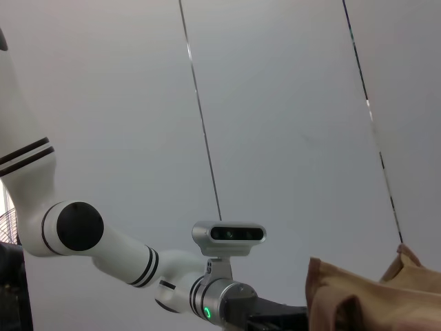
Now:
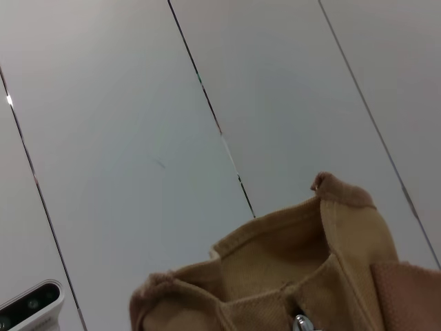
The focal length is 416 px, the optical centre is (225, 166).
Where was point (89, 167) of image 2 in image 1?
[249, 136]
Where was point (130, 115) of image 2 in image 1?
[288, 93]
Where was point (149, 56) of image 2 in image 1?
[313, 37]
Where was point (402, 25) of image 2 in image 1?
out of view
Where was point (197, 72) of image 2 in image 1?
[357, 55]
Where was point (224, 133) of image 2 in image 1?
[375, 118]
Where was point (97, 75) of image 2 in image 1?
[265, 54]
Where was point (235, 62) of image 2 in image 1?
[400, 50]
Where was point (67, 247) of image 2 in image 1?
[224, 201]
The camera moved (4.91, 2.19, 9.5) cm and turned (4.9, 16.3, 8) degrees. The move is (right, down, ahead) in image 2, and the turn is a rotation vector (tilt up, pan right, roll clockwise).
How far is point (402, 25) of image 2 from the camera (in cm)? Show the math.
In image 1: out of view, so can't triangulate
Estimated depth ≈ 54.1 cm
